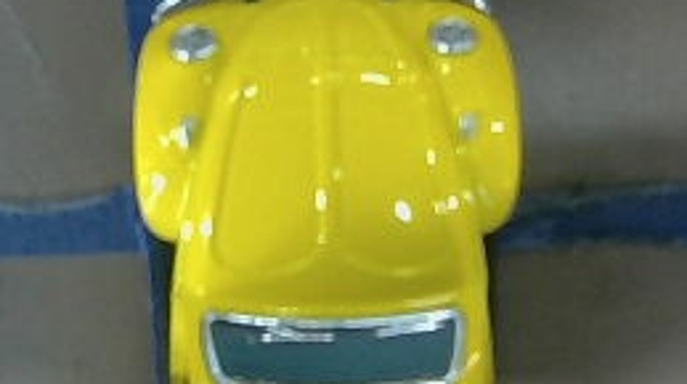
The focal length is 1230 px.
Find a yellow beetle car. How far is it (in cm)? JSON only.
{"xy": [330, 186], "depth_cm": 13.7}
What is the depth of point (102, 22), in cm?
16.8
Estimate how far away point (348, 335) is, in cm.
13.4
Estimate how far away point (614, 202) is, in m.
0.170
